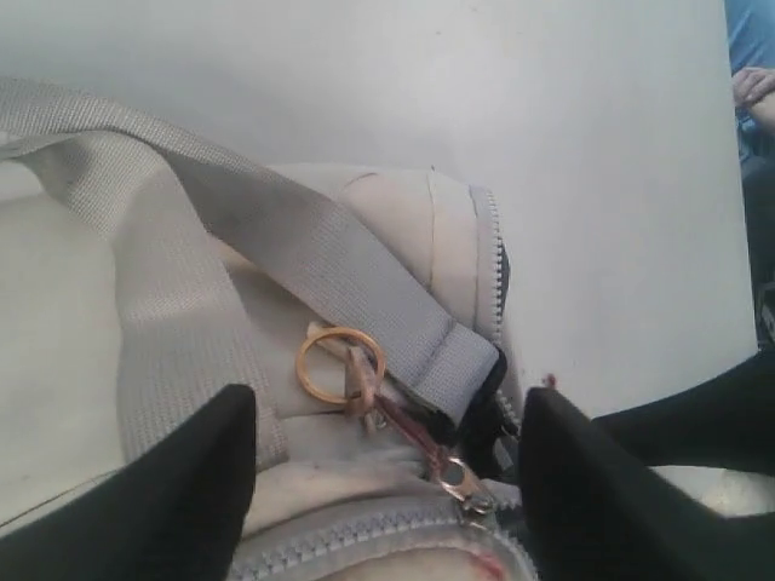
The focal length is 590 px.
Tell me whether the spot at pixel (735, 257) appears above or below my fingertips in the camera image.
The spot at pixel (735, 257) appears above the fingertips in the camera image.

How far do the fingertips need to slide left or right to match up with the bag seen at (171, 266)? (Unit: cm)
It comes to 7.2 cm to the left.

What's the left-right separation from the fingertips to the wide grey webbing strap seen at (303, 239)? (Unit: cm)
Best guess: 3.2 cm to the left.

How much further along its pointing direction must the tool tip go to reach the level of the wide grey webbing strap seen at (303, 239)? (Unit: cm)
10.6 cm along the approach axis.

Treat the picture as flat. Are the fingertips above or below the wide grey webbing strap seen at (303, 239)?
The fingertips appear below the wide grey webbing strap seen at (303, 239) in the picture.

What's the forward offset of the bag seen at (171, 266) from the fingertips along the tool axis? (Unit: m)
Approximately 0.083 m.

